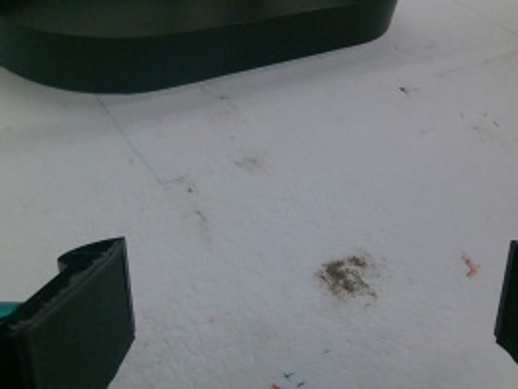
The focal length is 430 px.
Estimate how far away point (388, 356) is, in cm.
15.1
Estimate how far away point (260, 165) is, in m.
0.207
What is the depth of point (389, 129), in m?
0.240
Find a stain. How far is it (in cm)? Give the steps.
Pixel: (340, 272)
Endpoints: (318, 276), (364, 276)
Apparent size = 364 - 318 = 46 px
True size ≈ 1.9 cm
Distance from the camera = focal length · true size / apparent size = 430 · 1.9 / 46 = 17.8 cm
